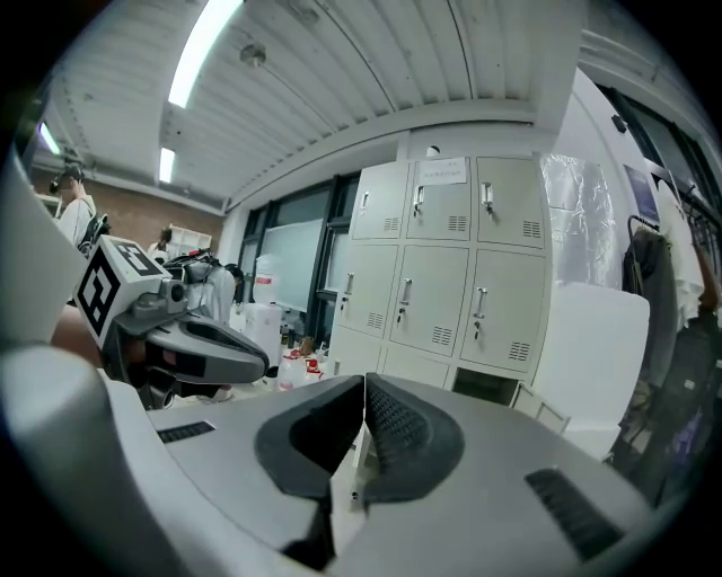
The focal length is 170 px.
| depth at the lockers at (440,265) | 657 millimeters |
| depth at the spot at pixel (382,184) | 830 millimeters |
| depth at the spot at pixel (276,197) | 2828 millimeters |
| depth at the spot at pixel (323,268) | 2026 millimeters |
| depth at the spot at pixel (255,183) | 2665 millimeters |
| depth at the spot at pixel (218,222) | 3479 millimeters |
